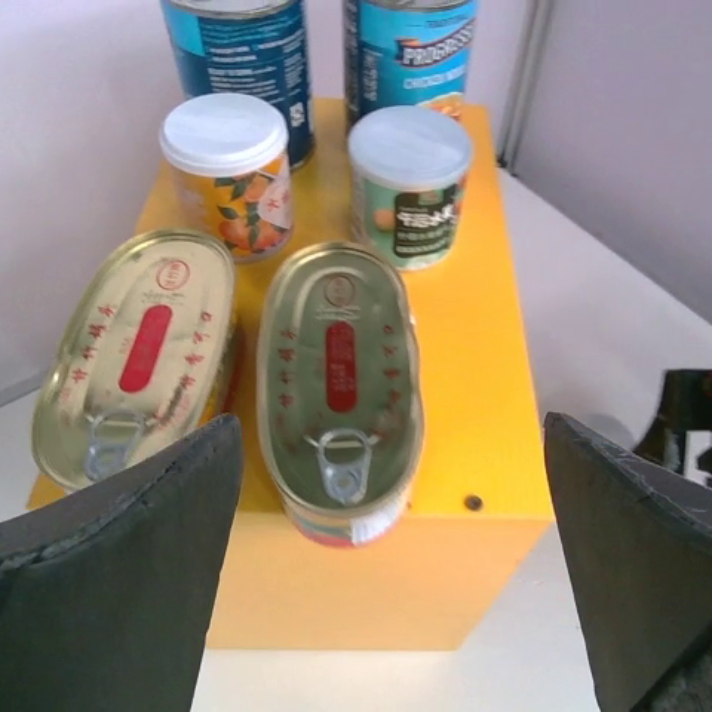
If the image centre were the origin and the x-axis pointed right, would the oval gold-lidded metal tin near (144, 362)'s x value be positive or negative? negative
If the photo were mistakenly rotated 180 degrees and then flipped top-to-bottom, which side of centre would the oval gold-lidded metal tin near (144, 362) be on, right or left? right
